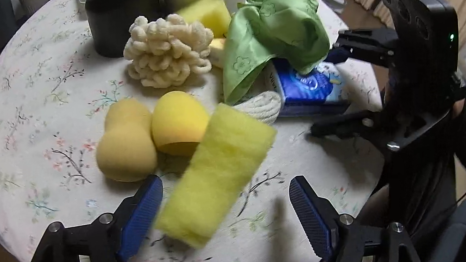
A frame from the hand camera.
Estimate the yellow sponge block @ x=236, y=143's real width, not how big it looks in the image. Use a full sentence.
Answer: Edge to edge, the yellow sponge block @ x=236, y=143 spans 2.4 centimeters.
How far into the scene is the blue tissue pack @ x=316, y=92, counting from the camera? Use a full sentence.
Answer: In this image, the depth of the blue tissue pack @ x=316, y=92 is roughly 15.0 centimeters.
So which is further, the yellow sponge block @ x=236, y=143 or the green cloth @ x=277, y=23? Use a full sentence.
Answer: Of the yellow sponge block @ x=236, y=143 and the green cloth @ x=277, y=23, the one farther from the camera is the green cloth.
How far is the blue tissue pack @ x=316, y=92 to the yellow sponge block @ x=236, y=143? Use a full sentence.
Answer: The actual distance between the blue tissue pack @ x=316, y=92 and the yellow sponge block @ x=236, y=143 is close to 11.0 centimeters.
